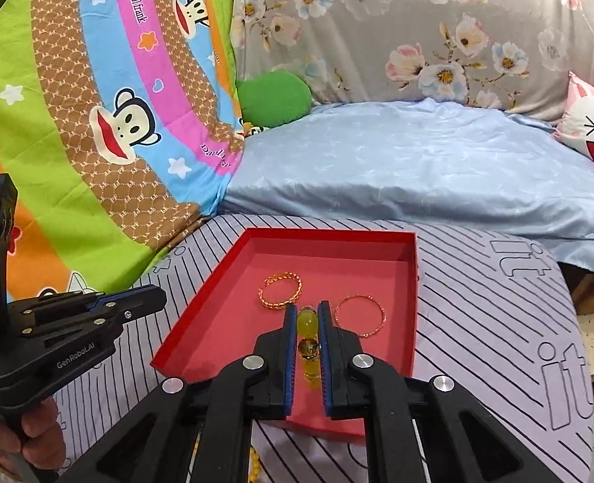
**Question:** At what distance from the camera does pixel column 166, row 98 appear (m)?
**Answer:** about 0.579 m

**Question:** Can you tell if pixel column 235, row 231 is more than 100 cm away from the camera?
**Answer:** no

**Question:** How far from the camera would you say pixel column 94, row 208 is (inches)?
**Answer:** about 15.9 in

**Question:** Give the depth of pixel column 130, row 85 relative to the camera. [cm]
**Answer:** about 47.7 cm

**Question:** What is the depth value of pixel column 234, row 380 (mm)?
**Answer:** about 64 mm

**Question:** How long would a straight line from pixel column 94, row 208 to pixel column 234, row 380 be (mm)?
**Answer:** about 525 mm

